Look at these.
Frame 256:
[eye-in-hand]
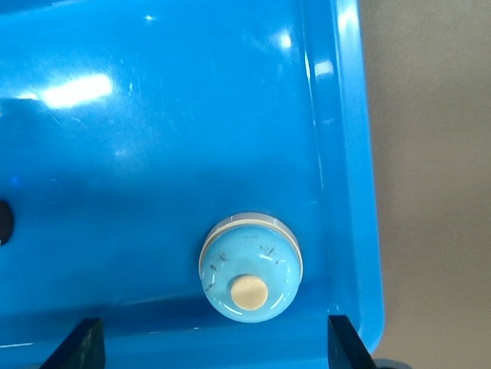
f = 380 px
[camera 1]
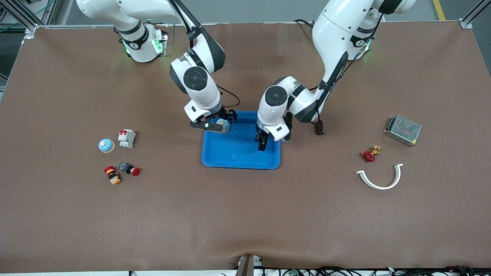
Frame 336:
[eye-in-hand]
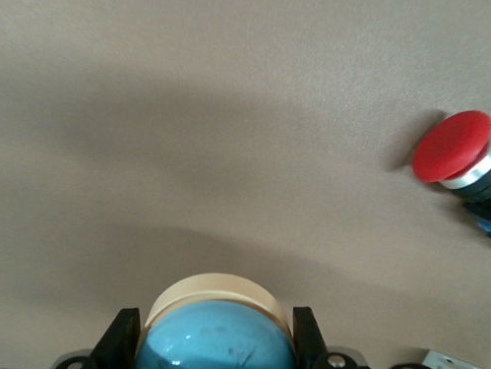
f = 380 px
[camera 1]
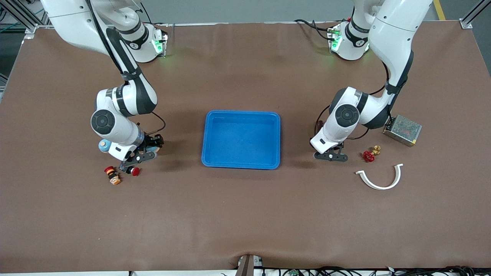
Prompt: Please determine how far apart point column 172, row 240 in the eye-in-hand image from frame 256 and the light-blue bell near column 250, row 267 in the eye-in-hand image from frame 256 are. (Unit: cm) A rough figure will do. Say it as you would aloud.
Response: Six centimetres

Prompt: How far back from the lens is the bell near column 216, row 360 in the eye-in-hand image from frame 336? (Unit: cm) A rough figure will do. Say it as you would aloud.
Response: Twelve centimetres

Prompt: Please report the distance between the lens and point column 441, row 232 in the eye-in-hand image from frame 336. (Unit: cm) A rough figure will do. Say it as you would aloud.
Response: Twenty centimetres

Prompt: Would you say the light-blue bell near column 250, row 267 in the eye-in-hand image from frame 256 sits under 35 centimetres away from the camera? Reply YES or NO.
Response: YES

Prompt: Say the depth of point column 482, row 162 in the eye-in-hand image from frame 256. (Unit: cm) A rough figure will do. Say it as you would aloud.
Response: Twenty-three centimetres

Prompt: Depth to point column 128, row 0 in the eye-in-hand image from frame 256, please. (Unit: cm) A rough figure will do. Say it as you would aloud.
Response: Twenty-one centimetres

